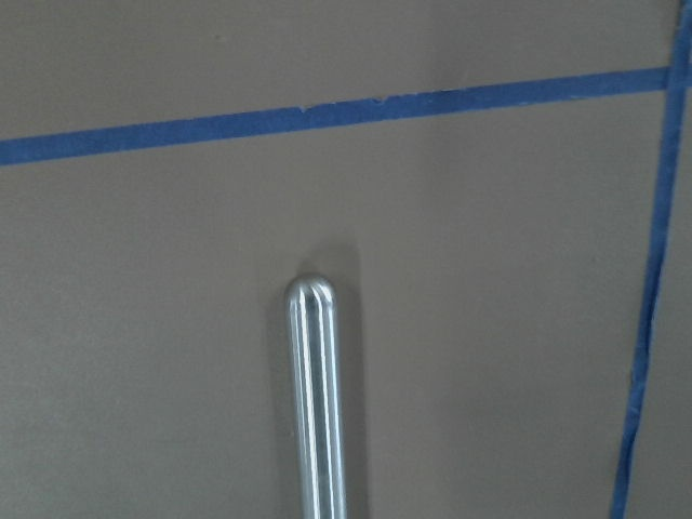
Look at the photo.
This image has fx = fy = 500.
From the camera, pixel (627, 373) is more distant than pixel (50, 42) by eighty-nine millimetres.
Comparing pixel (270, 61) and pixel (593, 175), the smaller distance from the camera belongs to pixel (270, 61).
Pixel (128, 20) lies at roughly one hundred eighty-eight millimetres from the camera.
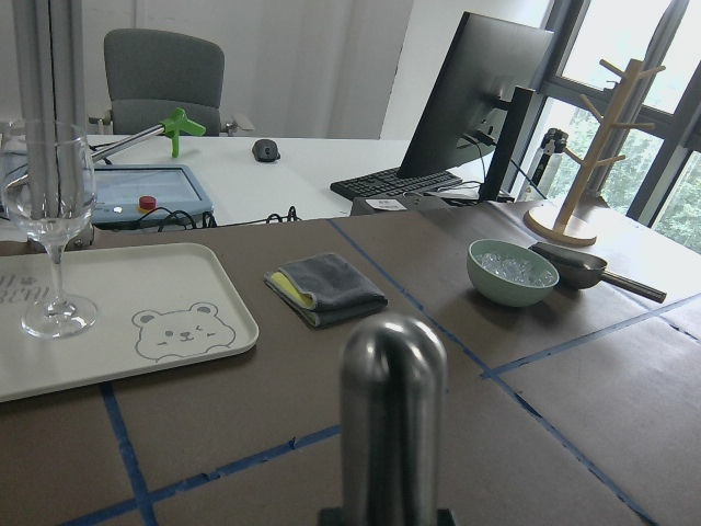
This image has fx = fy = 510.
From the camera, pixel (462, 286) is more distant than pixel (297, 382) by two hundred forty-seven millimetres.
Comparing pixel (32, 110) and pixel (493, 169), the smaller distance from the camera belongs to pixel (32, 110).
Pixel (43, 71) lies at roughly five hundred twenty-eight millimetres from the camera.
